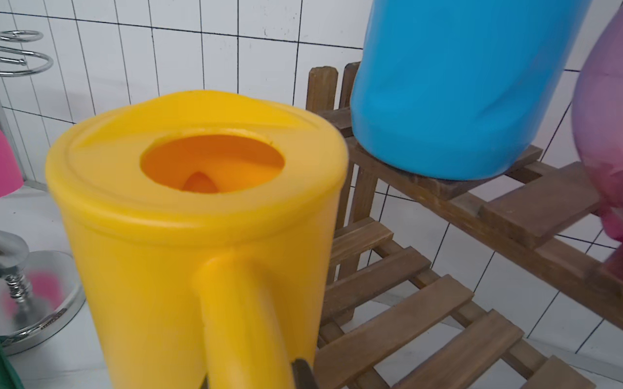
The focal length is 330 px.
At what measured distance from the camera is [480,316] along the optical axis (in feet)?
0.896

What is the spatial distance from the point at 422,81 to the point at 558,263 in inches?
3.49

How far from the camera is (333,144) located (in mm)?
107

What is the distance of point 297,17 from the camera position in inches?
14.66

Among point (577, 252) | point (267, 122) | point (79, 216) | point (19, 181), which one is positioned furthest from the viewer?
point (19, 181)

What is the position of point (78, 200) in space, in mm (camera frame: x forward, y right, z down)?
(69, -54, 1)

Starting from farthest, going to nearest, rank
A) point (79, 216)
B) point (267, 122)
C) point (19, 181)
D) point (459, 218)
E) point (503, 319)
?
1. point (19, 181)
2. point (503, 319)
3. point (459, 218)
4. point (267, 122)
5. point (79, 216)

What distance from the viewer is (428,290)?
0.930 ft

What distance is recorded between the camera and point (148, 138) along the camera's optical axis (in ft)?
0.321

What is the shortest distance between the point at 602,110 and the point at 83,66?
1.962 ft

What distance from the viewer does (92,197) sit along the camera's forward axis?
6.9cm

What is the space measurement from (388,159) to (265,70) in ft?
0.912

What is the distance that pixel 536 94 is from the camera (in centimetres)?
16.1

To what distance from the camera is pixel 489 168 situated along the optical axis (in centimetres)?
17.8

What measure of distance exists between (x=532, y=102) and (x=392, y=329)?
6.27 inches

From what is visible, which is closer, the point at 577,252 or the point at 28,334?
the point at 577,252

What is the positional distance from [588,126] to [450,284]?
0.632 feet

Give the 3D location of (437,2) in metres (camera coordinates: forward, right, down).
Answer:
(0.147, 0.051, -0.075)

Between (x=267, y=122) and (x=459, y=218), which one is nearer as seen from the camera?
(x=267, y=122)

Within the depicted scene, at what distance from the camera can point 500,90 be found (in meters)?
0.156

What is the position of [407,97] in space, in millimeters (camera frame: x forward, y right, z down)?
(166, 44, -44)

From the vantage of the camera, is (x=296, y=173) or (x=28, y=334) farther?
(x=28, y=334)
